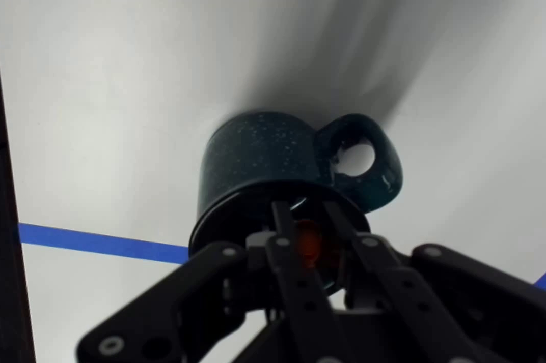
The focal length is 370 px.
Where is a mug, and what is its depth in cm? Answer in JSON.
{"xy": [265, 148], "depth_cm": 21.6}
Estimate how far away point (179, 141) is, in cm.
27.2
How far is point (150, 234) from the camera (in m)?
0.327
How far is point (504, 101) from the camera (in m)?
0.265
